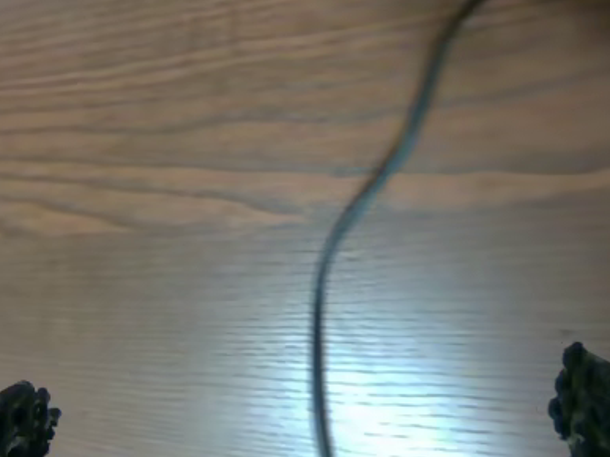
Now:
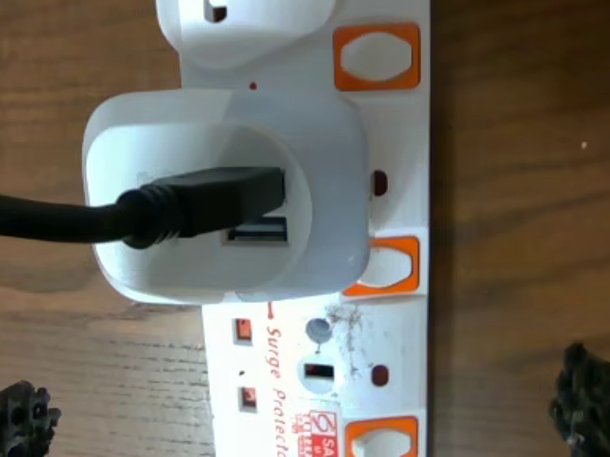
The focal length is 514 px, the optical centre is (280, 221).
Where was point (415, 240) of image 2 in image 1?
out of view
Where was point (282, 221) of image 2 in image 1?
out of view
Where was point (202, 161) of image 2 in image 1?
out of view
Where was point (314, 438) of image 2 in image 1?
out of view
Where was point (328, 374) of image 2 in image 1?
out of view
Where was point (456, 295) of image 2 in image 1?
out of view
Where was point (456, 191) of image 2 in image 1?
out of view
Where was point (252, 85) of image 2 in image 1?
out of view
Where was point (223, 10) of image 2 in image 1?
out of view
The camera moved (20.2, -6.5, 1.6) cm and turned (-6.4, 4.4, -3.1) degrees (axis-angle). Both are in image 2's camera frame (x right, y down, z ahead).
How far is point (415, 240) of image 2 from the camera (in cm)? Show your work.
Match in image 1: out of view, so can't triangulate
Depth by eye: about 13.6 cm
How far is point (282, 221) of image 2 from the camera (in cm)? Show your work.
Match in image 1: out of view, so can't triangulate
Depth by eye: about 10.4 cm
